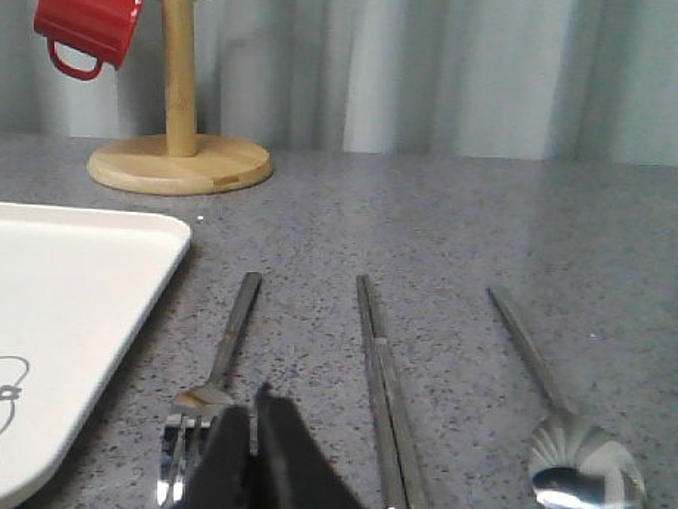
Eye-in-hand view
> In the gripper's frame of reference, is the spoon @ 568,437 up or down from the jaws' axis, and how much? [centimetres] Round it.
down by 8
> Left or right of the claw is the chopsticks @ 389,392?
right
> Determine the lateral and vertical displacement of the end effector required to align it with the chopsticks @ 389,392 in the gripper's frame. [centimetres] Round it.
right by 5 / down by 8
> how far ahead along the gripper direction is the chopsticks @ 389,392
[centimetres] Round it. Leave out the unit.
16
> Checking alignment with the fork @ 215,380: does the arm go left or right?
left
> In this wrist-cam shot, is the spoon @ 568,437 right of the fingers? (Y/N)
Y
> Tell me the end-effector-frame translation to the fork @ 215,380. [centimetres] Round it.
left by 2 / down by 8 / forward by 17
